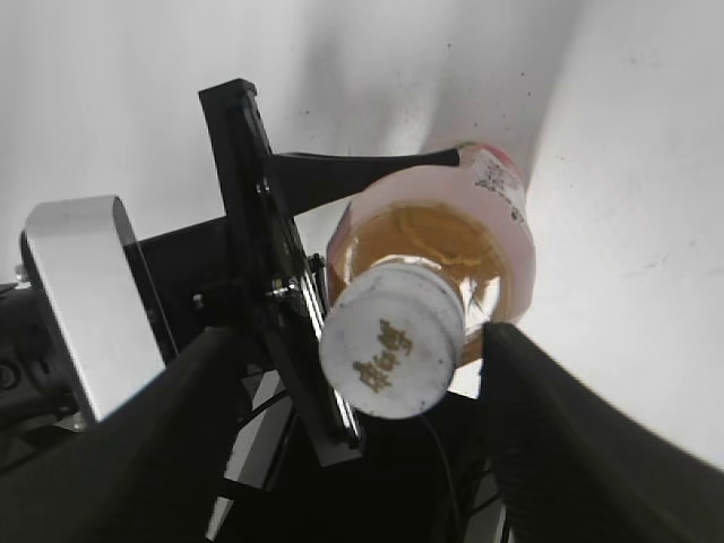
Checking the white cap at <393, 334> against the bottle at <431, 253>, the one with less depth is the white cap.
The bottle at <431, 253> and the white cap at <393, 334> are 3.6 centimeters apart.
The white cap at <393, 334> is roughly 2.6 centimeters across.
